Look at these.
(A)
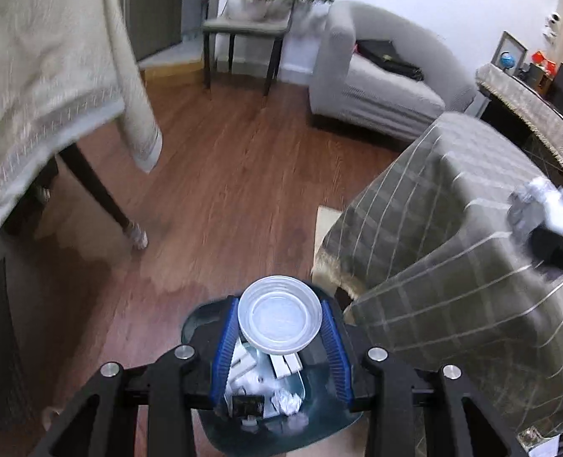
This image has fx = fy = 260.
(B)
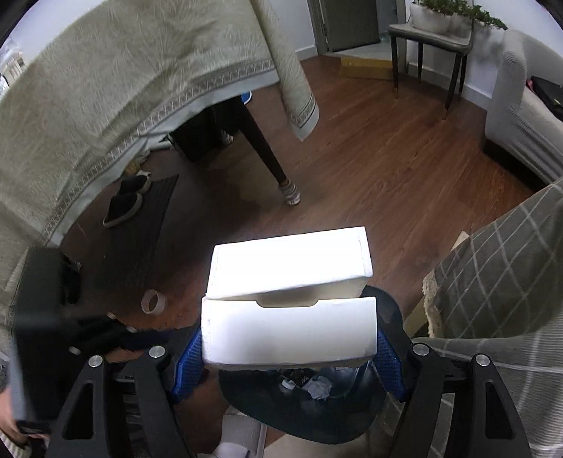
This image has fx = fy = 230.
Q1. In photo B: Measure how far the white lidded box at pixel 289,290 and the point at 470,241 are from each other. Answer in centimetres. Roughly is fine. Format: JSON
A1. {"result_cm": 26}

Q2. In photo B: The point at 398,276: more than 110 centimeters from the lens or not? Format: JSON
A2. {"result": false}

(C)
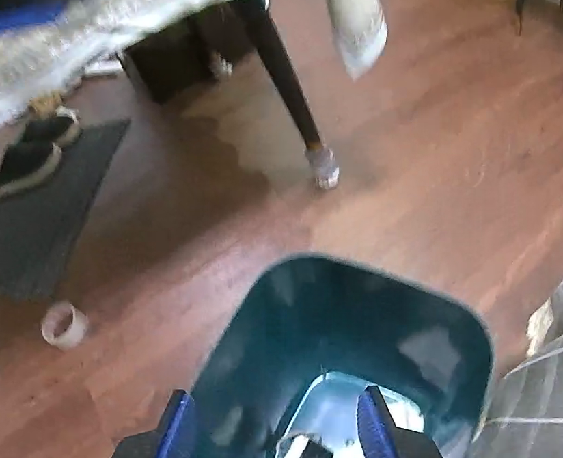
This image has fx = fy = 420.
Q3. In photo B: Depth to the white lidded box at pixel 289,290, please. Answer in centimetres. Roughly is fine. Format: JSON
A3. {"result_cm": 9}

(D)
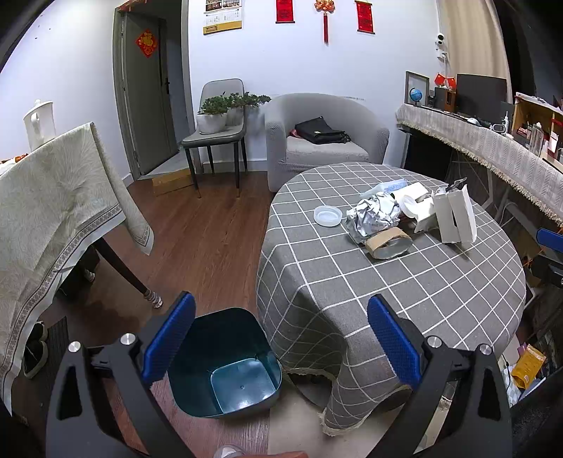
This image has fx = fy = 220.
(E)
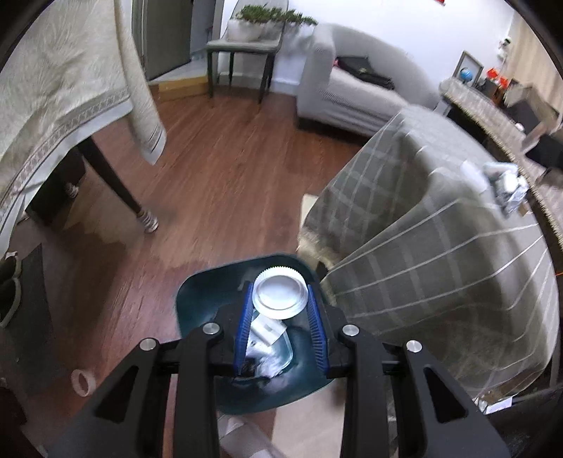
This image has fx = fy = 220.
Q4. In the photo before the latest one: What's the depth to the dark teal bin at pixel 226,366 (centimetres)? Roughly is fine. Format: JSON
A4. {"result_cm": 58}

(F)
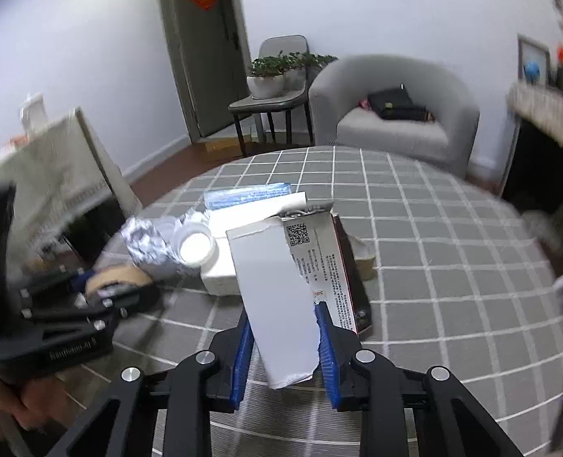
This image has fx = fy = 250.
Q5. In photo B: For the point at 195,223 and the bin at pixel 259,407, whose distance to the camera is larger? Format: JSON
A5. {"result": "point at 195,223"}

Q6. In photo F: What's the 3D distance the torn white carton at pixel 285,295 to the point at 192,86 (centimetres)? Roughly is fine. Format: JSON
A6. {"result_cm": 256}

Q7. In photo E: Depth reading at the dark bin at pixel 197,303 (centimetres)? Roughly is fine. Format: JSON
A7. {"result_cm": 35}

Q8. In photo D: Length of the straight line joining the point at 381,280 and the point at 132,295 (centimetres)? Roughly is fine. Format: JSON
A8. {"result_cm": 100}

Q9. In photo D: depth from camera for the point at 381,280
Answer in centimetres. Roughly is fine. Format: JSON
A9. {"result_cm": 21}

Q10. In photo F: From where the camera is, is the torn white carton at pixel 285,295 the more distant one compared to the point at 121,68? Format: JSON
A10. {"result": false}

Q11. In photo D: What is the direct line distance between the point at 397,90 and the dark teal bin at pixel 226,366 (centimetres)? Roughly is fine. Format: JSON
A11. {"result_cm": 207}

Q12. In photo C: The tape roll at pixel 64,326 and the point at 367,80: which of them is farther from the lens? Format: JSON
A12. {"result": "point at 367,80"}

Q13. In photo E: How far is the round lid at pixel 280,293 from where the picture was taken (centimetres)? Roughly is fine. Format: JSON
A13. {"result_cm": 11}

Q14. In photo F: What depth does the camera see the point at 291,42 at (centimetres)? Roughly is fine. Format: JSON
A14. {"result_cm": 128}

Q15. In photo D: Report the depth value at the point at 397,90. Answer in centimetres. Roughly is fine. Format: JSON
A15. {"result_cm": 129}

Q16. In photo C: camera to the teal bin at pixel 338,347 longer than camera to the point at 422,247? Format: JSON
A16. {"result": false}

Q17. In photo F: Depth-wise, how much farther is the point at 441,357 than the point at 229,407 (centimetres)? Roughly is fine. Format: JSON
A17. {"result_cm": 6}

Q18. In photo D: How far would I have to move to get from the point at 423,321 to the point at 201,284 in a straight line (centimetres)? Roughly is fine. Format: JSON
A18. {"result_cm": 85}

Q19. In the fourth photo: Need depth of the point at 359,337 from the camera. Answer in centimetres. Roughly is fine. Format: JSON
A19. {"result_cm": 16}

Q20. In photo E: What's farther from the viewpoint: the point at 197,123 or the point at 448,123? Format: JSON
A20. {"result": "point at 197,123"}

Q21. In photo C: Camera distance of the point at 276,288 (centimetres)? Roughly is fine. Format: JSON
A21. {"result_cm": 40}

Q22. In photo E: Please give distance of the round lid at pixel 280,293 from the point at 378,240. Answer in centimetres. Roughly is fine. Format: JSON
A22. {"result_cm": 13}

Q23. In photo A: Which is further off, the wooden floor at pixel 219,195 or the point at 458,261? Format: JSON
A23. {"result": "wooden floor at pixel 219,195"}

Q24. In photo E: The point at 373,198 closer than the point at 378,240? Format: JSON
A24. {"result": false}

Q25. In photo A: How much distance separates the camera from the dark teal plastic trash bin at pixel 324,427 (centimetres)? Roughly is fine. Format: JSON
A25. {"result_cm": 29}

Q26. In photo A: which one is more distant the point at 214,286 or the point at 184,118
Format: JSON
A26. {"result": "point at 184,118"}

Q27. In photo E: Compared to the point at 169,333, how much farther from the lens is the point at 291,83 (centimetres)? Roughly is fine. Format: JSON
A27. {"result_cm": 86}

